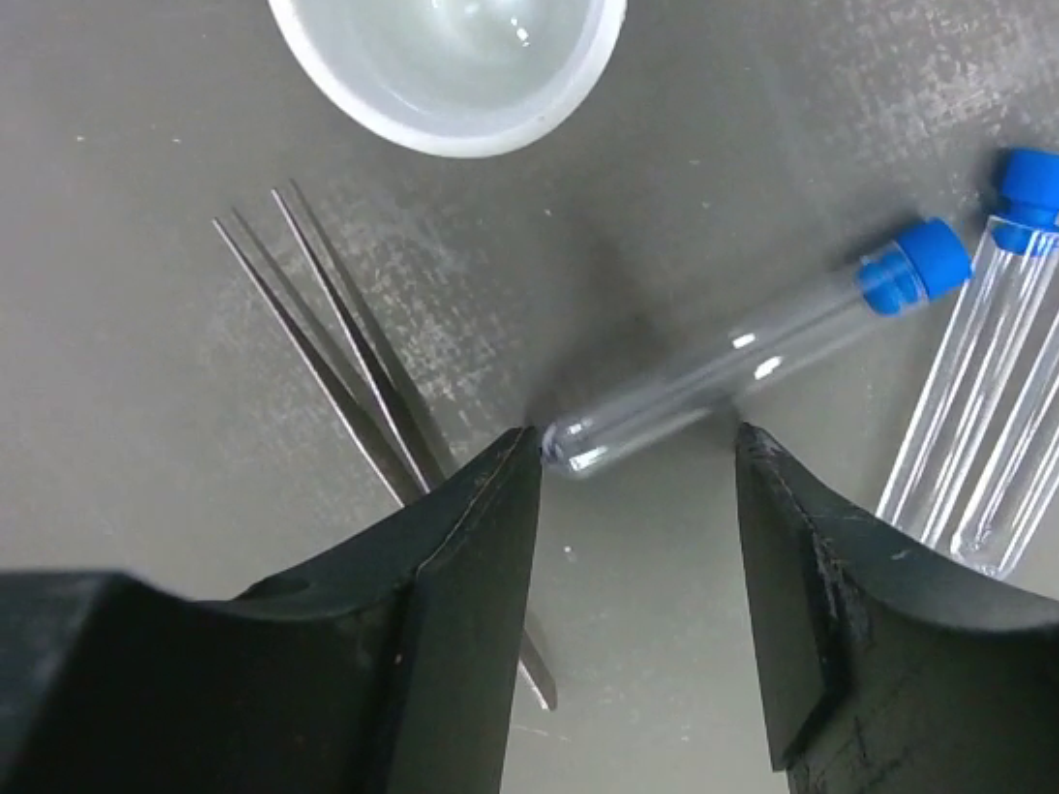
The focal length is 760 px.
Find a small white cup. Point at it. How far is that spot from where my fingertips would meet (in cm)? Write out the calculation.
Where the fingertips would meet: pixel (634, 447), depth ≈ 14.9 cm
Small white cup: pixel (453, 10), depth ≈ 12.3 cm
Forward = object depth - fingertip depth = 12.3 - 14.9 = -2.6 cm
Right of the fingertips ≈ -3.0 cm
Down from the fingertips ≈ -7.4 cm
Distance = sqrt(forward^2 + right^2 + down^2) = sqrt((-2.6)^2 + (-3.0)^2 + (-7.4)^2) = 8.4 cm
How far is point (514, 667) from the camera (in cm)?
12.1
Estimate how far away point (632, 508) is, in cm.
15.8
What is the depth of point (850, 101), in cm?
13.1
